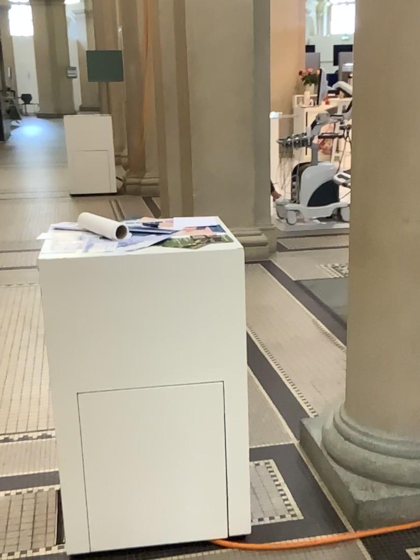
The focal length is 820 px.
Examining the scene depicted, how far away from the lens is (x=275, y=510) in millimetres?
2841

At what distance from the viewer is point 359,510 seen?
2.76m

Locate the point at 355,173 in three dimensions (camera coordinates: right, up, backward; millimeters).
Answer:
(481, 350, -2702)

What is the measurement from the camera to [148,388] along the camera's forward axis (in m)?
2.50

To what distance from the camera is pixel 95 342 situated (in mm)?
2443

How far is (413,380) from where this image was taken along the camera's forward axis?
275 centimetres

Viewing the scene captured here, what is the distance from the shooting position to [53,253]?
243cm

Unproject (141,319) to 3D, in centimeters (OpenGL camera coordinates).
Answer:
(-20, -12, -245)

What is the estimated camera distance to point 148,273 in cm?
242

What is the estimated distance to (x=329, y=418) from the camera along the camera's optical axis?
3.01 metres

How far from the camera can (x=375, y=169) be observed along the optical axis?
8.71 feet

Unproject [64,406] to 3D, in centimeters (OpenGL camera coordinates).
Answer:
(-44, -38, -247)
